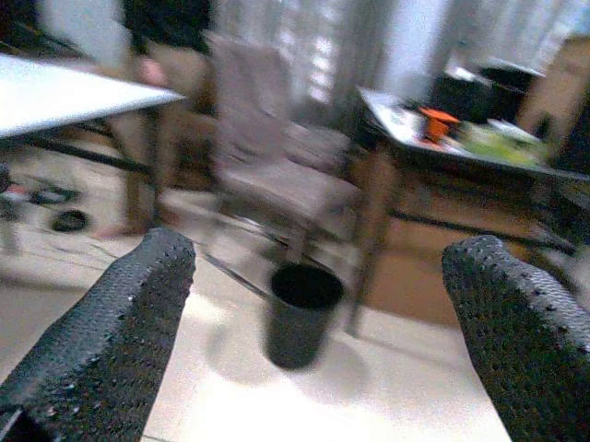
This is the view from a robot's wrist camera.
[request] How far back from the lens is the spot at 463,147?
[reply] about 100.8 cm
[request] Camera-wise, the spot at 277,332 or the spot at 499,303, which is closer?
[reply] the spot at 499,303
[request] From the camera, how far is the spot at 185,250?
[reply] about 9.5 cm
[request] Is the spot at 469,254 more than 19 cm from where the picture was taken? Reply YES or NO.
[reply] NO
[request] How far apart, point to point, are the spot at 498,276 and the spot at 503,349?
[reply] about 1.4 cm
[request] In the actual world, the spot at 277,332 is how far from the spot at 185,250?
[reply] about 101.9 cm
